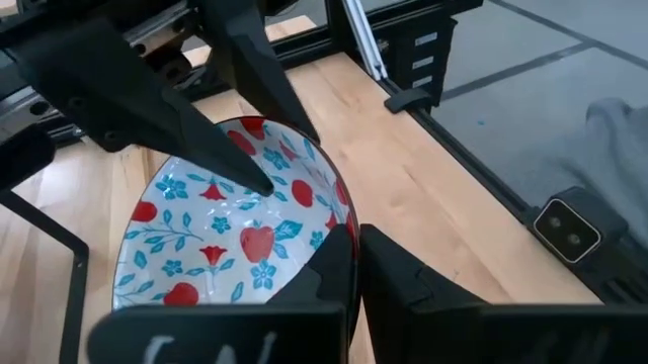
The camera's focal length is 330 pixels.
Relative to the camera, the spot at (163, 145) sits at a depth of 0.122m.
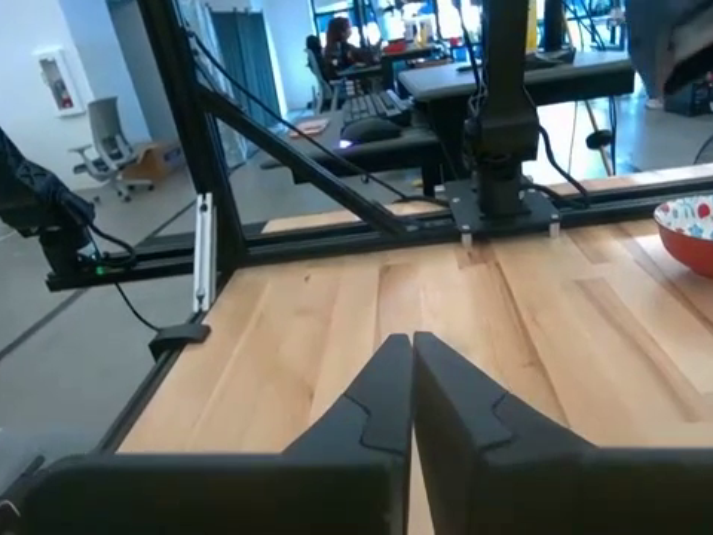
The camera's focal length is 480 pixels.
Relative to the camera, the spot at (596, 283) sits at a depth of 0.466m.
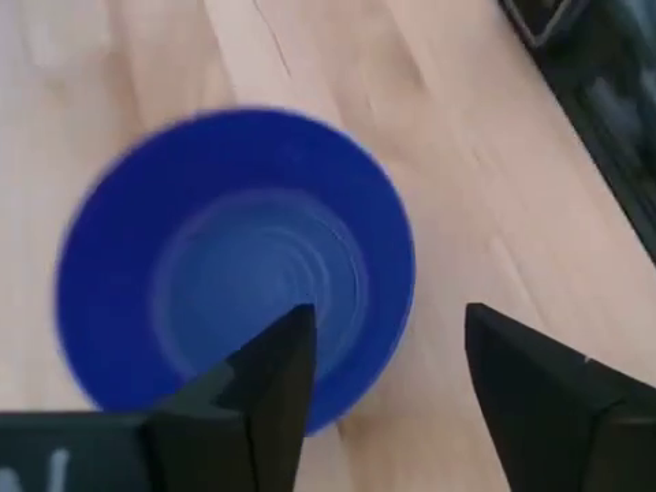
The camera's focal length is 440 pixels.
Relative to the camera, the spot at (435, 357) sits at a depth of 0.179m.
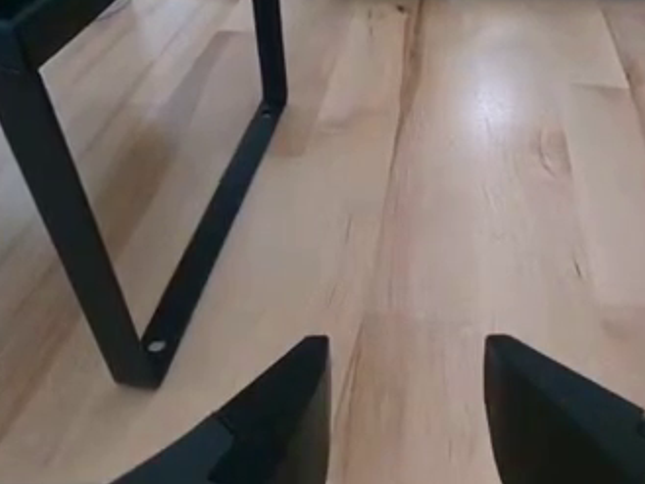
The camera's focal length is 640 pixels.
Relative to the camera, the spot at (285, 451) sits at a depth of 0.067m.
